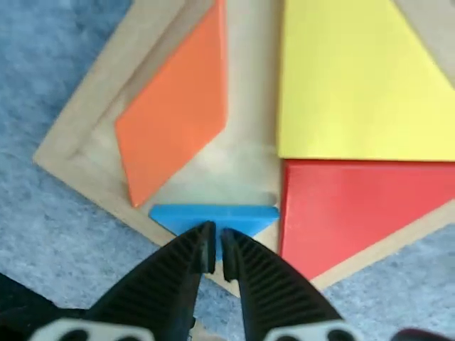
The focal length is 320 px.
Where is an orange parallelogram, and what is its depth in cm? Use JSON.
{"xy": [175, 117], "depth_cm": 10.7}
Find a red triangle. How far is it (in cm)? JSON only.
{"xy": [348, 207], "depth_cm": 12.3}
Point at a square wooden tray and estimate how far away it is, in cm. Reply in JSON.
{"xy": [77, 153], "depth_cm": 11.8}
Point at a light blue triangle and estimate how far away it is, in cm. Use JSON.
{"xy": [212, 215], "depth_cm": 12.7}
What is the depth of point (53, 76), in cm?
10.3
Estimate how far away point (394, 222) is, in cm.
12.7
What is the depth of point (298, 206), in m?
0.12
